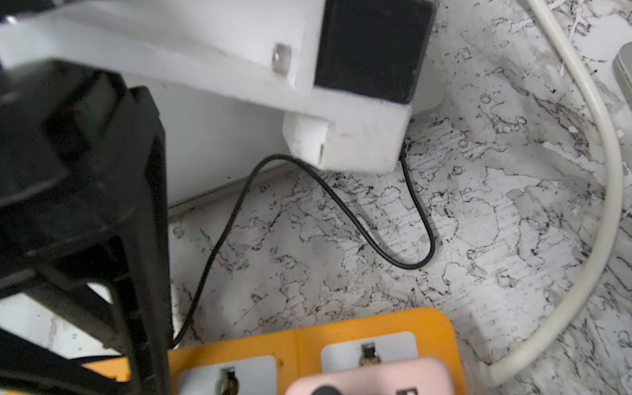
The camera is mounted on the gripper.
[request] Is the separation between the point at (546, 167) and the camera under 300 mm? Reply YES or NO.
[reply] YES
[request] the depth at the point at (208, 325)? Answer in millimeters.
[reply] 186 mm or so.
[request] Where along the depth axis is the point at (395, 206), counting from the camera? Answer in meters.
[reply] 0.196 m from the camera.
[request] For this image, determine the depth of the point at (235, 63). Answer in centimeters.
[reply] Close to 10.0 cm.
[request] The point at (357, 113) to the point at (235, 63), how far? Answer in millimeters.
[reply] 29 mm
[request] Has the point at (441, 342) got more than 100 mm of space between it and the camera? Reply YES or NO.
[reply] YES
